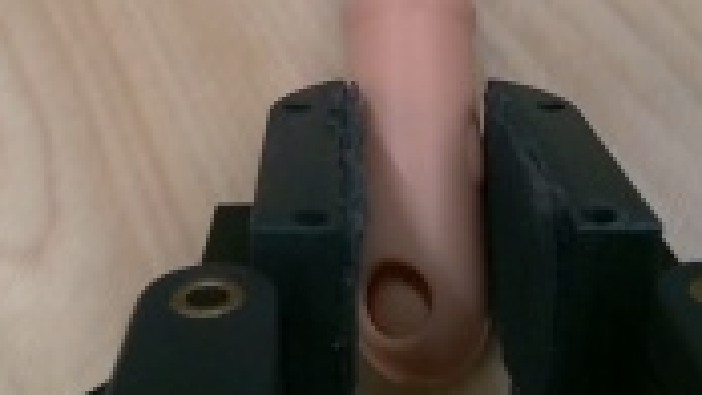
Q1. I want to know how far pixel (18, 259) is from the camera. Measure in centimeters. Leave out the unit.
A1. 11.4

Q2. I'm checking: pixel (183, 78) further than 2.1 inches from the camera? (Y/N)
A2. Y

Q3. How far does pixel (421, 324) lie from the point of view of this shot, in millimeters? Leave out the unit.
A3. 88

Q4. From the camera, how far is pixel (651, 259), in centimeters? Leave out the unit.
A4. 7.1

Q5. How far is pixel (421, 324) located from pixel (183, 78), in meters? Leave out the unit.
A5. 0.053

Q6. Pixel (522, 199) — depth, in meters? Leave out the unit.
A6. 0.079

